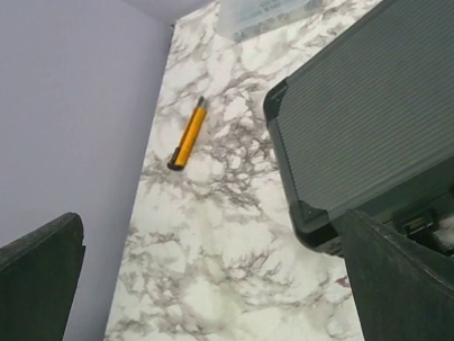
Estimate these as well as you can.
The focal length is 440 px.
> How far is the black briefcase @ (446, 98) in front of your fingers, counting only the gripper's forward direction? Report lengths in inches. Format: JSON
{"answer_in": 7.7}
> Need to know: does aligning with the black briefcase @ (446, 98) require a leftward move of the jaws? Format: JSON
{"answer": false}
